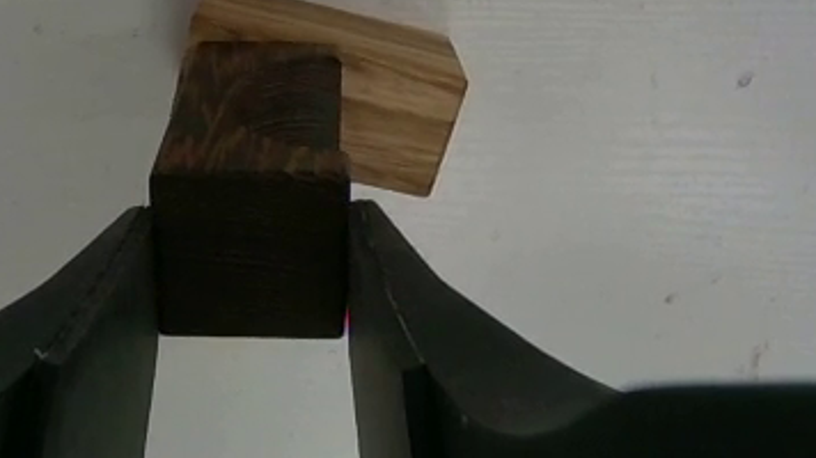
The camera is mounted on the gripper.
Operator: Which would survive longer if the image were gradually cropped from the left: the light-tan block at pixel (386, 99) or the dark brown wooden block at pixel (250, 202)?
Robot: the light-tan block
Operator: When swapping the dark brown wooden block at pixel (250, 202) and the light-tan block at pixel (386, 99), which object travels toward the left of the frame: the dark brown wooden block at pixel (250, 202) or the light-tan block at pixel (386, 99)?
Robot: the light-tan block
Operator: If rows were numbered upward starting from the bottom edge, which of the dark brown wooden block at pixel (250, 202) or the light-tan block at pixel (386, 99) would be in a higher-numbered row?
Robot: the light-tan block
